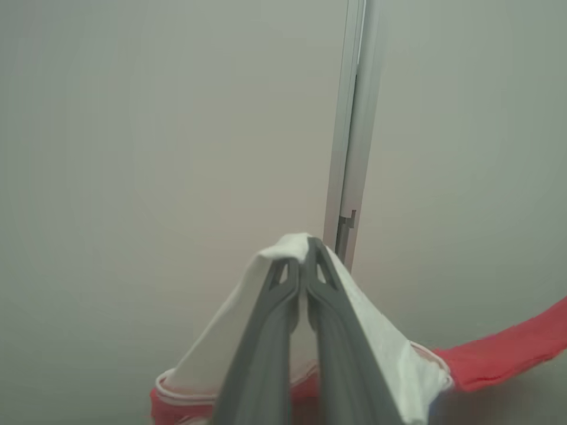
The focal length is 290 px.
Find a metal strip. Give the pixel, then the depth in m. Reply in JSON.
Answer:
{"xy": [357, 121], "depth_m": 0.491}

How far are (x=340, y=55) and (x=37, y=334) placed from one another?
600 mm

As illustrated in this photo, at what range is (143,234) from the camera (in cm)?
42.3

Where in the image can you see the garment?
(383, 347)

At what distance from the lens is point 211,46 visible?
1.312 ft

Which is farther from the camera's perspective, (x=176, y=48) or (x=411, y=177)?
(x=411, y=177)

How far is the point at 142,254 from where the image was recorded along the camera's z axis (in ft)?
1.403

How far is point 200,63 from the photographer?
40.0cm

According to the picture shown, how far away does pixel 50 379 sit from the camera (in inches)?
16.74

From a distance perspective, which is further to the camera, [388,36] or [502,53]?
[502,53]

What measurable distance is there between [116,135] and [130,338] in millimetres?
297

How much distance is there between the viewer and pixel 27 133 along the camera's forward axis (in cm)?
36.2

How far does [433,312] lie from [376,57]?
543 millimetres

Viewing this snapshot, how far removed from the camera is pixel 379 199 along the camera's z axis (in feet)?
1.740

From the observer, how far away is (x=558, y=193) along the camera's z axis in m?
0.659

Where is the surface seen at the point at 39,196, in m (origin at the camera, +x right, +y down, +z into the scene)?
(-0.305, -0.020, 0.379)

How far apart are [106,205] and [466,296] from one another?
74.3 centimetres

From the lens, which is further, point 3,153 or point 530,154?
point 530,154

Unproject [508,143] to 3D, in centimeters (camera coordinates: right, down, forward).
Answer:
(48.2, -15.1, 58.3)
